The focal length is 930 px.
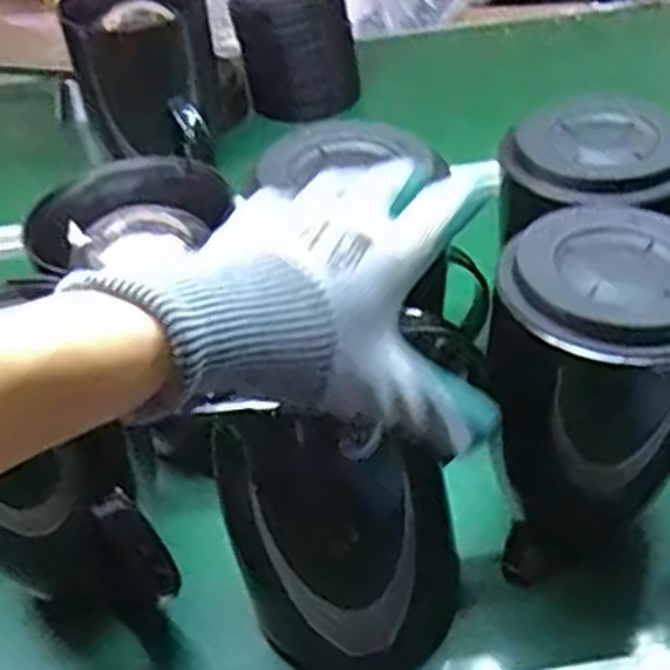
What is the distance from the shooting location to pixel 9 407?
27.7 centimetres

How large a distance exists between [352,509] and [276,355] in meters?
0.20

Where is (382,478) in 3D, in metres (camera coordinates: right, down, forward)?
(0.026, 0.080, 0.510)

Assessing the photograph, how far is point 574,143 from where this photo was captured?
589 millimetres

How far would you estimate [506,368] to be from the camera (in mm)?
565

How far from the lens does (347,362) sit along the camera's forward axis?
346 mm

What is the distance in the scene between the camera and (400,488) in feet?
1.69

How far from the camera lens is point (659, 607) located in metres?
0.57

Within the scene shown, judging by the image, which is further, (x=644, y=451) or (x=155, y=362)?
(x=644, y=451)

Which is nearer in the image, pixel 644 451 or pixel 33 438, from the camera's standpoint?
pixel 33 438

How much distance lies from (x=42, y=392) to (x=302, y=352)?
0.09 m

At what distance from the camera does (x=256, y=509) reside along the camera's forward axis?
489 millimetres

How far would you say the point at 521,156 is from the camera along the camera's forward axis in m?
0.58

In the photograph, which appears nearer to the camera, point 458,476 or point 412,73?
point 458,476

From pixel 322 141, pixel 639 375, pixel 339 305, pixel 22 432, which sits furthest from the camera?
pixel 322 141

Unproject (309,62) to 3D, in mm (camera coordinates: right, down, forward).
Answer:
(-27, -288, 1004)

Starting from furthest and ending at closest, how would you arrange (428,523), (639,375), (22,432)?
1. (428,523)
2. (639,375)
3. (22,432)

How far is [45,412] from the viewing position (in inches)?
11.34

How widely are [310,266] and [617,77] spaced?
952mm

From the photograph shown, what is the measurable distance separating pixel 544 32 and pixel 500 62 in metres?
0.07

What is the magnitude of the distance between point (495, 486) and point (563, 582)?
0.07 meters

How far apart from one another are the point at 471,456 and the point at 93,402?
0.34 m

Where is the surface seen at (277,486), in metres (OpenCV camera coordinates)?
(-0.030, 0.081, 0.490)
